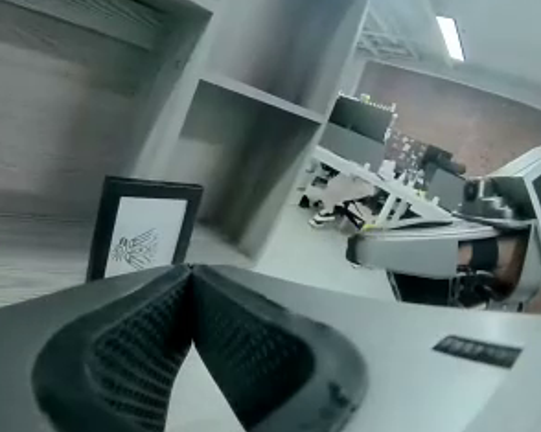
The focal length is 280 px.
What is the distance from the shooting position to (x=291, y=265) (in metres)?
2.19

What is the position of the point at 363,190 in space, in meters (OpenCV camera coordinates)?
(1.053, -0.257, 3.237)

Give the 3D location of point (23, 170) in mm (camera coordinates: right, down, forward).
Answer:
(-320, -37, 271)

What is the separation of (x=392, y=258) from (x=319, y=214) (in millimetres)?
2996

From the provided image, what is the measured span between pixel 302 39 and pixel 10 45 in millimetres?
472

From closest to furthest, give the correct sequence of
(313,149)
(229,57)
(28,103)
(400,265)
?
(400,265) → (28,103) → (229,57) → (313,149)

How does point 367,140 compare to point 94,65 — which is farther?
point 367,140

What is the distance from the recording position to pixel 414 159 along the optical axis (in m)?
2.53

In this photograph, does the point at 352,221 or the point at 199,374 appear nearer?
the point at 199,374

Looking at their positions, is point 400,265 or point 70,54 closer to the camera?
point 400,265

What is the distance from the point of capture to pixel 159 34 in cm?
27.8

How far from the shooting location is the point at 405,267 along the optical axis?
209 millimetres

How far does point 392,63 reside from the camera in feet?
15.38

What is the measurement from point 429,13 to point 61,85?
4515mm

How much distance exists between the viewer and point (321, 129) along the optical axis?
442 mm

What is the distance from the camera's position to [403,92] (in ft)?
15.75

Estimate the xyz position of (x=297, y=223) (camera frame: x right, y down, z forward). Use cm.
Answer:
(27.6, 7.9, 303.5)

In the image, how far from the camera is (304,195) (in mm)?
3689

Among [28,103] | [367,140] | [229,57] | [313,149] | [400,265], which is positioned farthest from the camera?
[367,140]

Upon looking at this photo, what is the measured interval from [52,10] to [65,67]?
0.07 m

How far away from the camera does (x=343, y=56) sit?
40.4cm

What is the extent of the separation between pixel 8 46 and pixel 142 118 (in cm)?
18.8

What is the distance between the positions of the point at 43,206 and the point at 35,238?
0.182 ft
